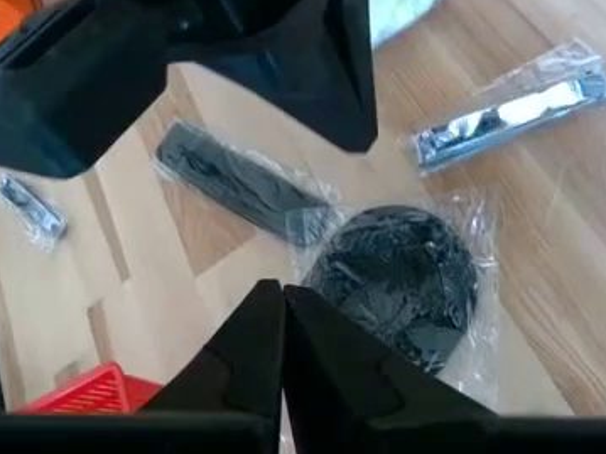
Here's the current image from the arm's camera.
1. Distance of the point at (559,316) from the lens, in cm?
The point at (559,316) sits about 23.0 cm away.
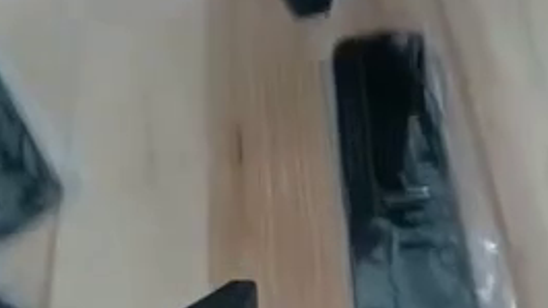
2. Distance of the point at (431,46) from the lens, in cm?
The point at (431,46) sits about 20.1 cm away.
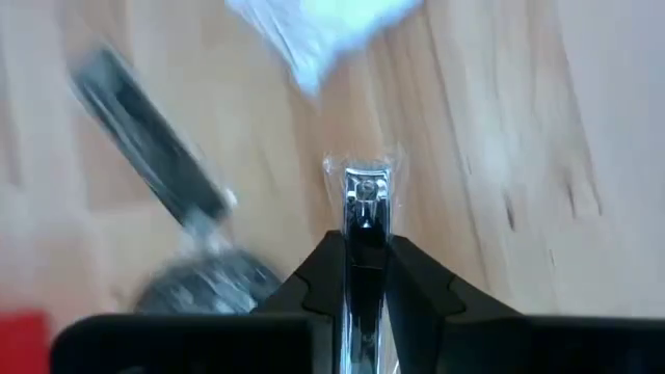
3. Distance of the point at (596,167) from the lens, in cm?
The point at (596,167) sits about 14.7 cm away.
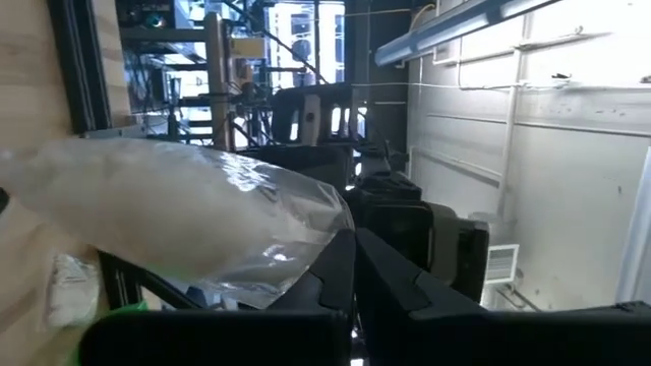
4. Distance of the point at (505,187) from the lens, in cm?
The point at (505,187) sits about 316.6 cm away.
